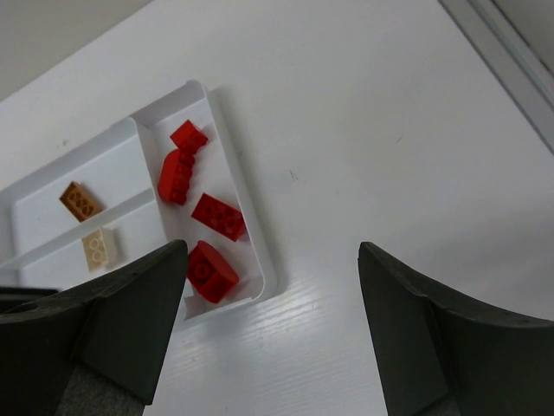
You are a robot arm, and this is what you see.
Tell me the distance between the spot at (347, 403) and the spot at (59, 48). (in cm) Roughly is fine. Approx. 63 cm
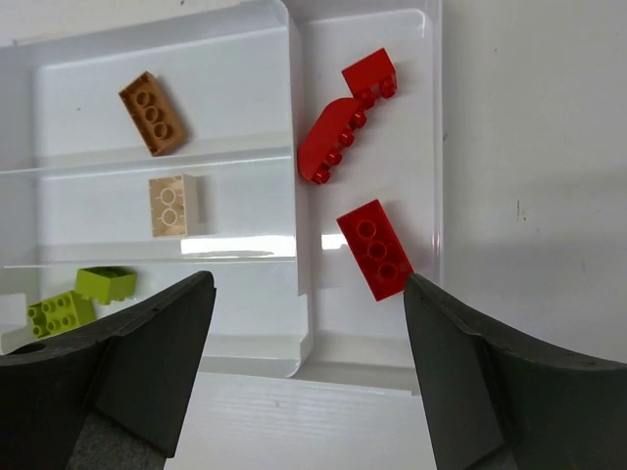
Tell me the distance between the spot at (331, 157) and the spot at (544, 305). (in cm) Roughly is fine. Approx. 18 cm
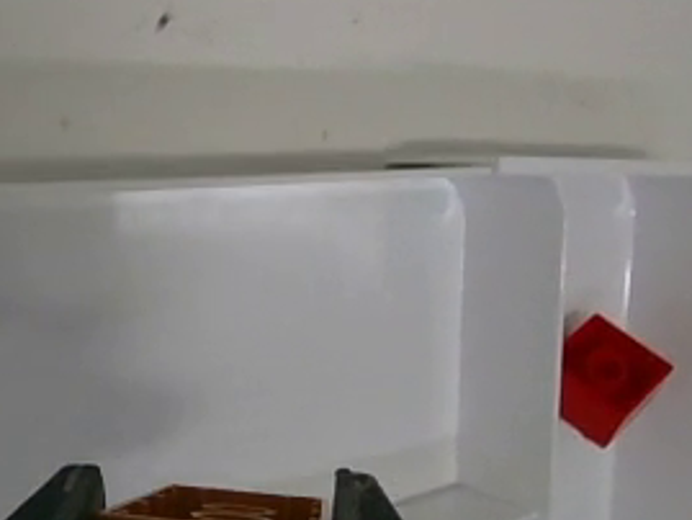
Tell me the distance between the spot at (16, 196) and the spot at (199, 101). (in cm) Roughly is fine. Approx. 6 cm
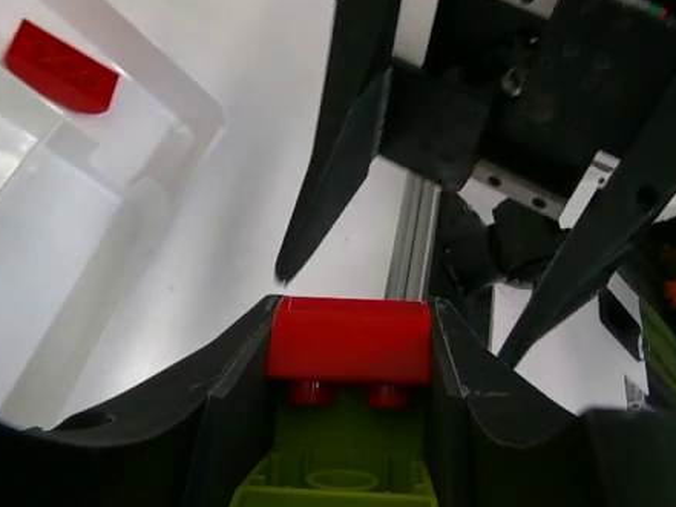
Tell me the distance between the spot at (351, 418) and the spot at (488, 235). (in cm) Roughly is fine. Approx. 53 cm
